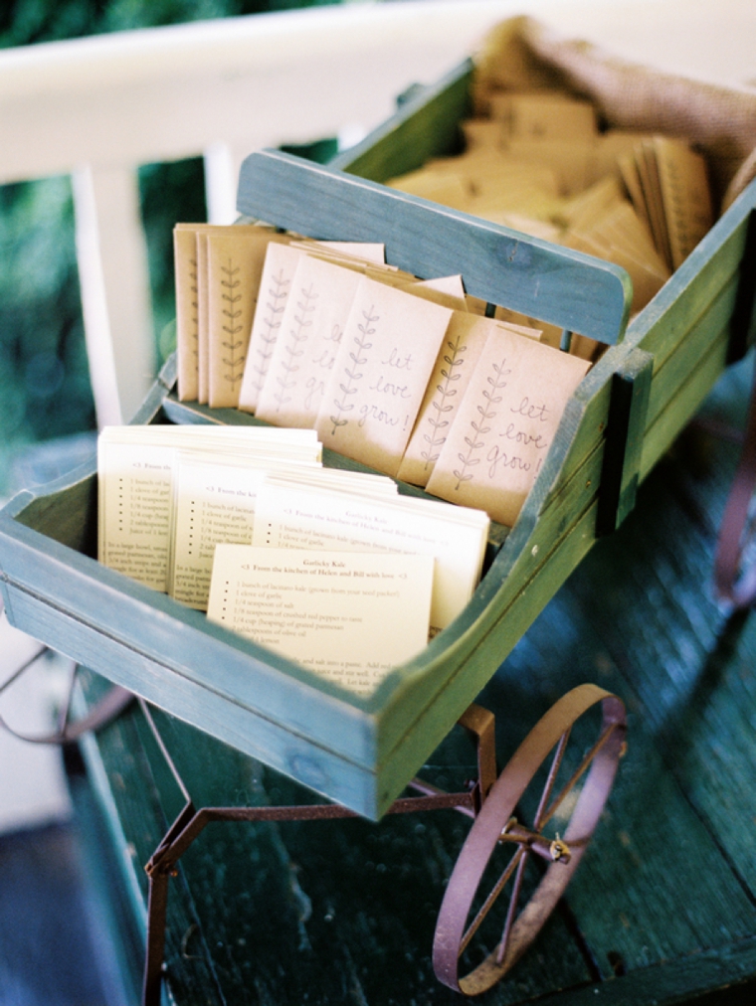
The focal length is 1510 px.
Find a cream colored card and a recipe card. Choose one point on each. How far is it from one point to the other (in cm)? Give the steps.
Cream colored card: pixel (380, 533), depth: about 82.1 cm
Recipe card: pixel (326, 606), depth: about 80.3 cm
Gap across the image: about 4.8 cm
Depth gap = 82.1 - 80.3 = 1.8 cm
Distance = sqrt(gap across the image^2 + depth gap^2) = sqrt(4.8^2 + 1.8^2) = 5.1 cm
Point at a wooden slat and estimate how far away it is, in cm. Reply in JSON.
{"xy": [440, 242], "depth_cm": 86.2}
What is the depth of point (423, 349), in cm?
86.8
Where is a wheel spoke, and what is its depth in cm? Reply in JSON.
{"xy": [511, 910], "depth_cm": 90.2}
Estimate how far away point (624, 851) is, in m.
0.99
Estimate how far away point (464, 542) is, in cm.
80.9
